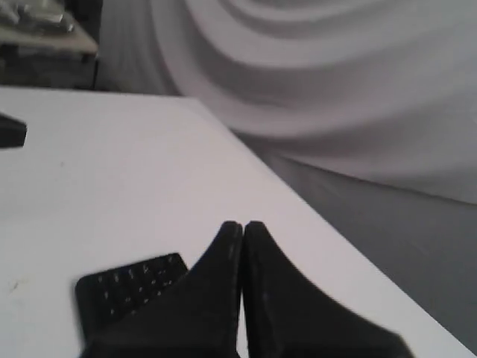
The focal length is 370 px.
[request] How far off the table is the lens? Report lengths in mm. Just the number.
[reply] 408
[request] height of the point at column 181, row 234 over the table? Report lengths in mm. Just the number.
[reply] 0
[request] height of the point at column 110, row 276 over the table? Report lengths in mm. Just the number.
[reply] 17
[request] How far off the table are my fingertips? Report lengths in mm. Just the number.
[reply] 323
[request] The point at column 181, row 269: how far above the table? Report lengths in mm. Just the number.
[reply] 18
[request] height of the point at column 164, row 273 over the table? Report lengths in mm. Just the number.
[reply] 18
